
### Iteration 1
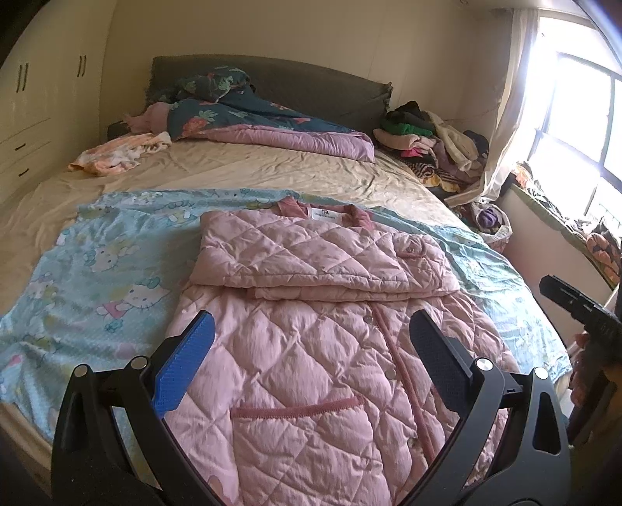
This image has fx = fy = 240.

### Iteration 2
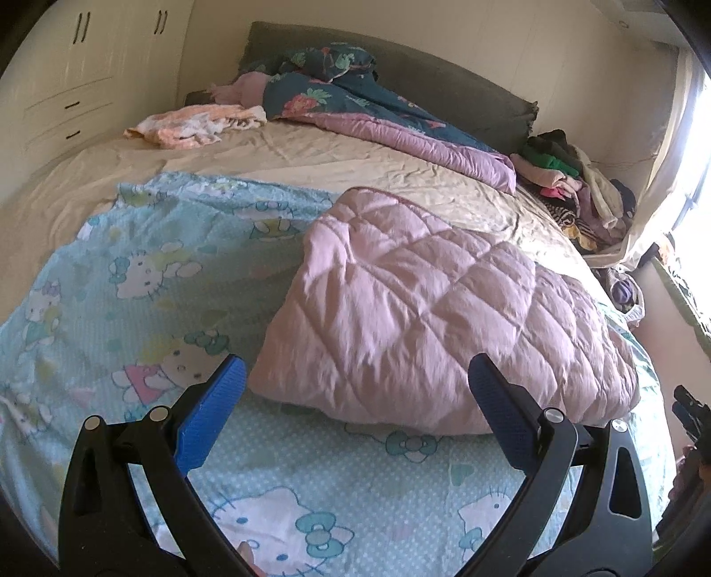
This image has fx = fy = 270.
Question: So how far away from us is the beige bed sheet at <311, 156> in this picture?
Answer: Approximately 70.7 centimetres.

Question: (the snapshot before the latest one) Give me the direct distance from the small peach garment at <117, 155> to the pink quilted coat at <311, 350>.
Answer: Approximately 101.7 centimetres.

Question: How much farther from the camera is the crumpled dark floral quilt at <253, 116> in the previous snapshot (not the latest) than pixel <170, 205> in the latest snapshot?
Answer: 82.1 centimetres.

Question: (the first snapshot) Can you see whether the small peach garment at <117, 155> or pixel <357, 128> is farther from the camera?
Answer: Pixel <357, 128>.

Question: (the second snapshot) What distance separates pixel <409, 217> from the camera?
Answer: Approximately 32.3 centimetres.

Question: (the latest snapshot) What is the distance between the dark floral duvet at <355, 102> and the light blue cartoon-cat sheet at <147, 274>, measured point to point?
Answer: Approximately 105.8 centimetres.

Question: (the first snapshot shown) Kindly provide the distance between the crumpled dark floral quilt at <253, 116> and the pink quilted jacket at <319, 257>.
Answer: Approximately 113.9 centimetres.

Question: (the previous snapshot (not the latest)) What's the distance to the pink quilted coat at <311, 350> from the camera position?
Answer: Approximately 27.4 centimetres.

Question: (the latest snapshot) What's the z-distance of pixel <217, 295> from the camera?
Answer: Approximately 27.0 centimetres.

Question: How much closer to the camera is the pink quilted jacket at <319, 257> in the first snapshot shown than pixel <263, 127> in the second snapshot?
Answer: 51.7 centimetres.

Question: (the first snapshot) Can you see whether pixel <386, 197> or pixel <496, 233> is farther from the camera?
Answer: Pixel <496, 233>.

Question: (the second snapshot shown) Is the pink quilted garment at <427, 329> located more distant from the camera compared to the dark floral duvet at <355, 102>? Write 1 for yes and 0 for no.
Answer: 0

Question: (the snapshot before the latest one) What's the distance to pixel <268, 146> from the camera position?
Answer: Approximately 117.8 centimetres.

